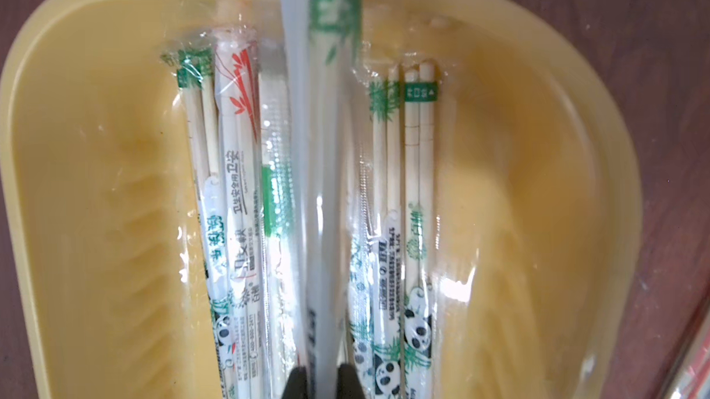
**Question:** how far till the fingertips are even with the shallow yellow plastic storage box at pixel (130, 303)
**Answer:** Around 0.061 m.

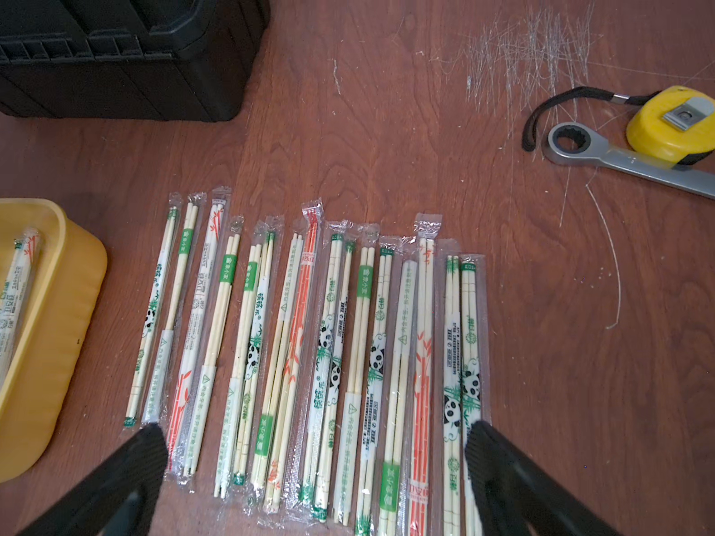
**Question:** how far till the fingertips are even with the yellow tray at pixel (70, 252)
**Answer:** Around 0.193 m.

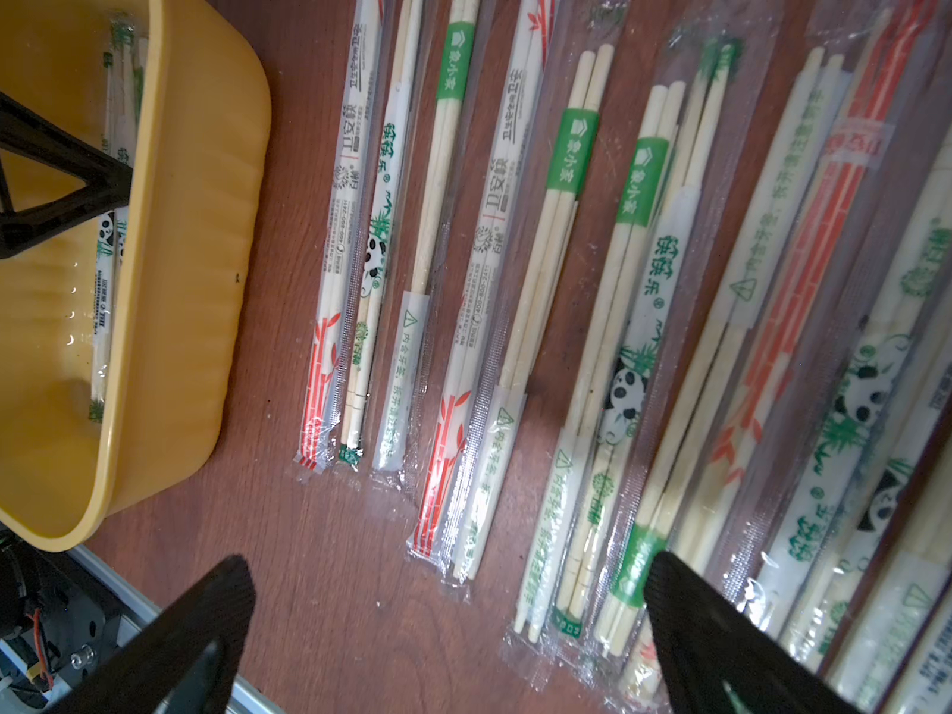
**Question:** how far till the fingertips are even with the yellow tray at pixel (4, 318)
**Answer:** Around 0.151 m.

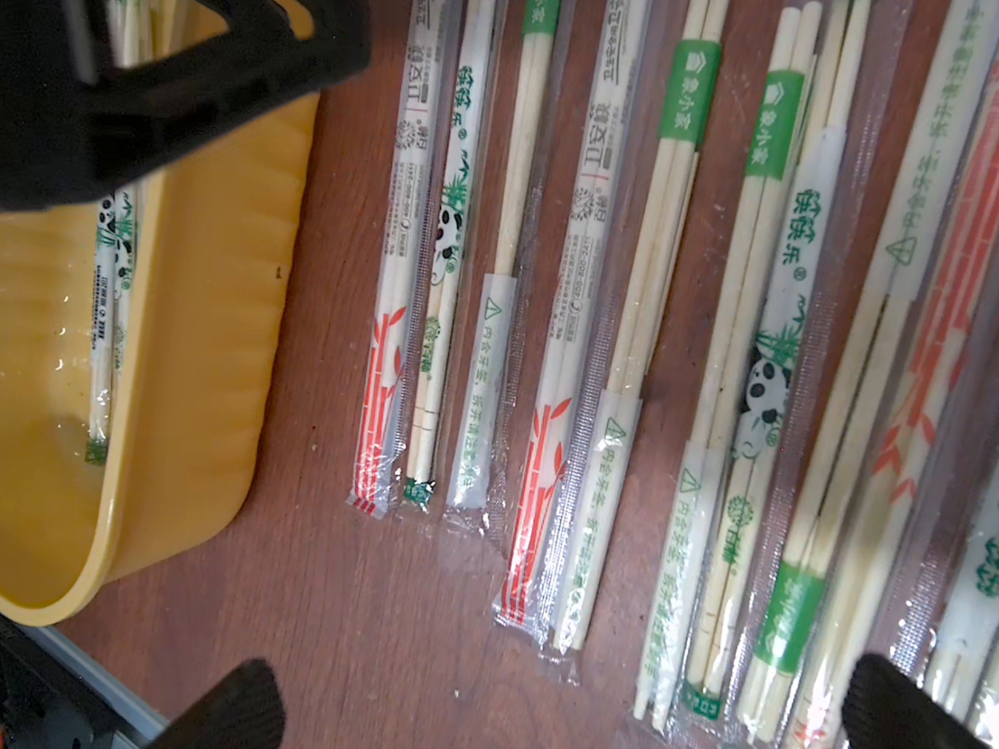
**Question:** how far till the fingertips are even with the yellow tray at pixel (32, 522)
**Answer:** Around 0.125 m.

